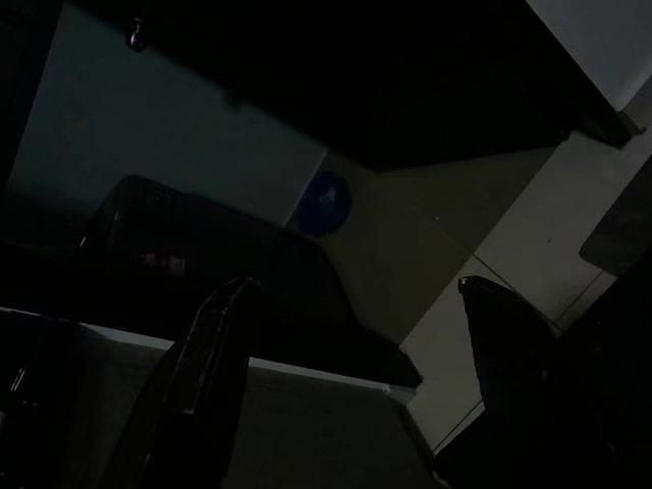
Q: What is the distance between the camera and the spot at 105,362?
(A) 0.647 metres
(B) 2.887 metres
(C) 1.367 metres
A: (A) 0.647 metres
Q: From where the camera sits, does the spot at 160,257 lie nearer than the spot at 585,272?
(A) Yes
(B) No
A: (B) No
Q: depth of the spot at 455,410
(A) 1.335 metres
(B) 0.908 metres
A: (B) 0.908 metres
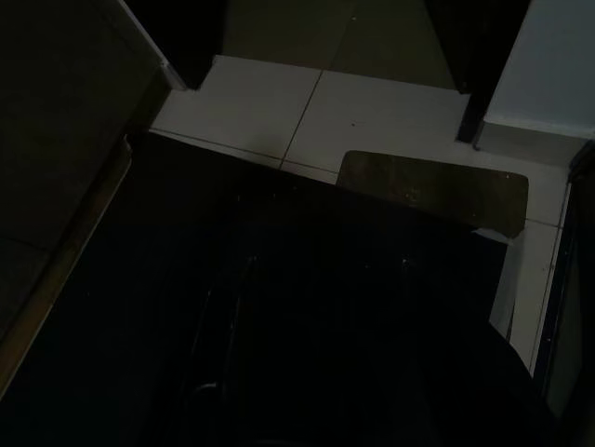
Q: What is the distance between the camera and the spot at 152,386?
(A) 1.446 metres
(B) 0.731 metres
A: (B) 0.731 metres
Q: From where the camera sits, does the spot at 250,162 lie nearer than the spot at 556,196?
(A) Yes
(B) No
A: (B) No
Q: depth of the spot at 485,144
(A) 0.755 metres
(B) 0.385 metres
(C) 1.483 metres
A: (A) 0.755 metres
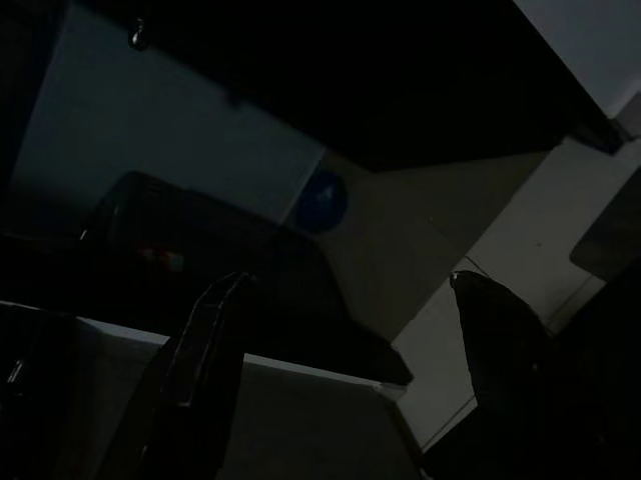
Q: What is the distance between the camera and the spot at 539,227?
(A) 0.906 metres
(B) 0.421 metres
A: (A) 0.906 metres
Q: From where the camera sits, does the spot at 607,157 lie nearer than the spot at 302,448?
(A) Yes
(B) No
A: (B) No
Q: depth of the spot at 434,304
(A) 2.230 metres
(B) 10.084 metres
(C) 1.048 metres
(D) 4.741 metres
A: (C) 1.048 metres
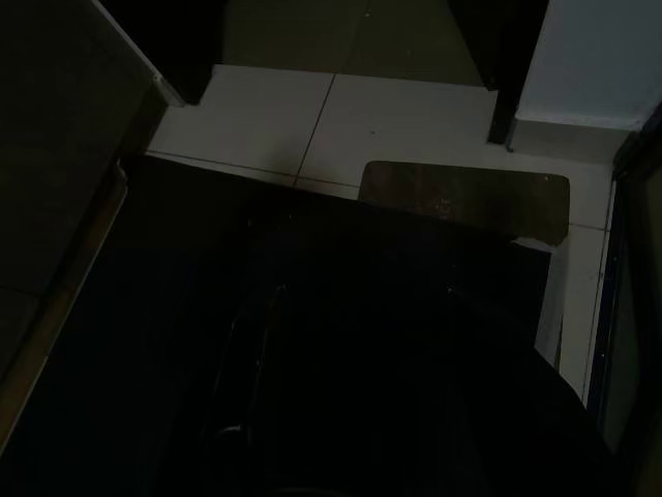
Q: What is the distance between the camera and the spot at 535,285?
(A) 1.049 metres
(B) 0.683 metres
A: (B) 0.683 metres
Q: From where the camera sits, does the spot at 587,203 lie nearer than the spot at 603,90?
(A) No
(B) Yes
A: (A) No
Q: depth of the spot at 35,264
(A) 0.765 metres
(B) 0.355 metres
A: (A) 0.765 metres
